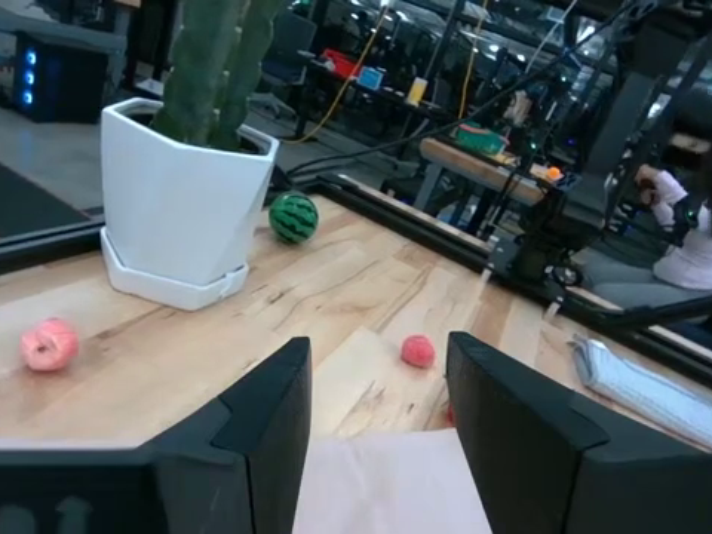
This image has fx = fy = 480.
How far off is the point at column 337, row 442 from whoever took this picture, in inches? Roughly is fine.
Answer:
13 inches
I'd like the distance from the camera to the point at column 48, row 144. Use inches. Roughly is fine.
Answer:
100 inches
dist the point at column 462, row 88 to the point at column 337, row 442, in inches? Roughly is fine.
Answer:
149 inches
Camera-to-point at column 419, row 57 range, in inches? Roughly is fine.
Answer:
152 inches
